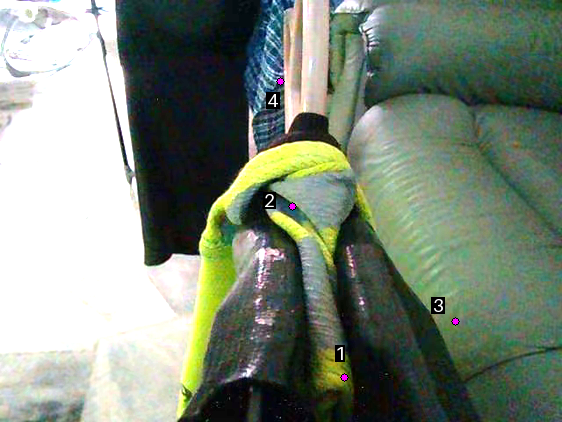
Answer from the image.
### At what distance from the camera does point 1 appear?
The depth of point 1 is 5.5 cm.

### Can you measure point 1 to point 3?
From point 1 to point 3 it is 51.6 cm.

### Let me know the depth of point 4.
The camera is separated from point 4 by 50.6 cm.

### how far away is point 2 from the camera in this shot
Point 2 is at a depth of 7.3 cm.

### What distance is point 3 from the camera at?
Looking through the camera, point 3 is about 49.5 cm away.

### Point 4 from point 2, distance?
The estimated distance from point 2 to point 4 is 46.9 cm.

